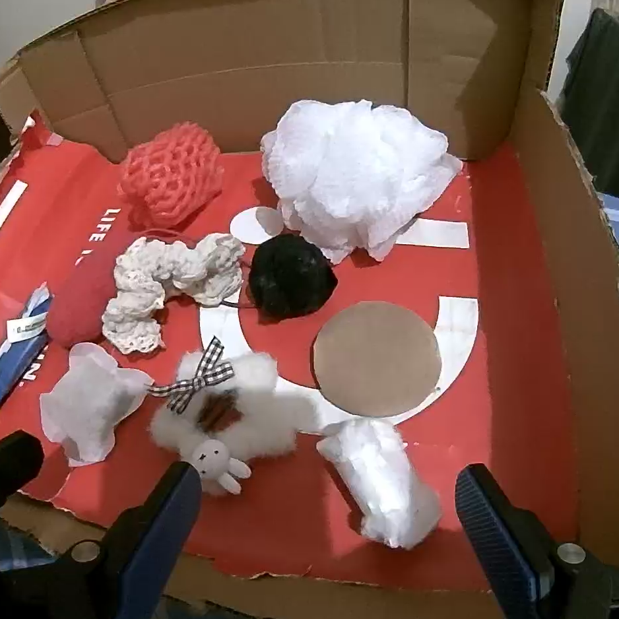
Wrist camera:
> Would a line sliding down from the top of the photo reach the fluffy white plush before the cream crocheted scrunchie?
No.
> If the arm reached for the image centre instead of the cream crocheted scrunchie, which way would it be off from the cream crocheted scrunchie, right or left?
Right.
> Counting pixel columns from the left edge, does the white wad sit in a higher-numbered column than the cream crocheted scrunchie?
Yes.
> If a robot told to pick up whichever of the white wad or the black pompom is on the left grabbed the wrong one, which did it grab?
The white wad.
